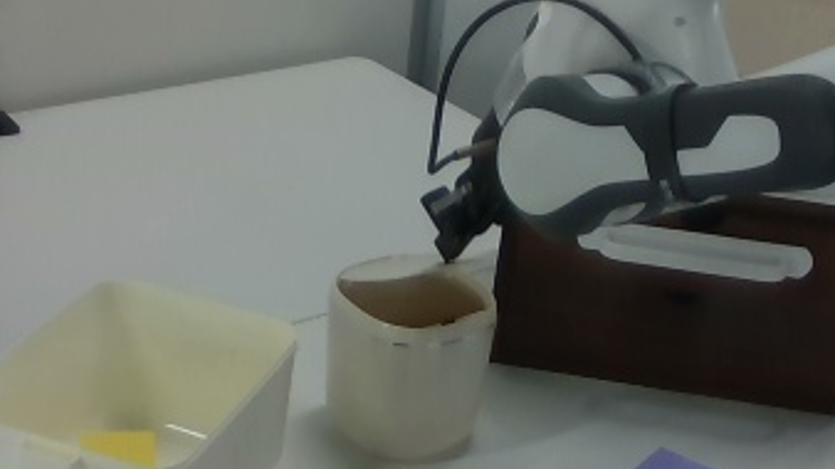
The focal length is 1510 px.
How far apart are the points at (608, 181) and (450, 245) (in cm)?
35.2
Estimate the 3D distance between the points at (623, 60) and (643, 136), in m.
0.14
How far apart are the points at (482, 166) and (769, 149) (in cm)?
34.7
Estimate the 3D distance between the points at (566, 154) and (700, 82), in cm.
11.5
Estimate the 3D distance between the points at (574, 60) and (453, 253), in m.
0.27
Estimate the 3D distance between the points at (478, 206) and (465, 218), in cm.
3.1
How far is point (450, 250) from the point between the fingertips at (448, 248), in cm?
1.5
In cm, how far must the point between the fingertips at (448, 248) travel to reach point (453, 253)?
1.6
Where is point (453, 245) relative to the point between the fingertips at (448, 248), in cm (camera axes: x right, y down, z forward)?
0.3, 0.0, -1.9
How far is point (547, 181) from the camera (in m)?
0.92
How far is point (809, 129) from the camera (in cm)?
78.7
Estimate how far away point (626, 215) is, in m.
0.95
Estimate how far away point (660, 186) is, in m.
0.86
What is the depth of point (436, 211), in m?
1.15
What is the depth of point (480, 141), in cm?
111.9
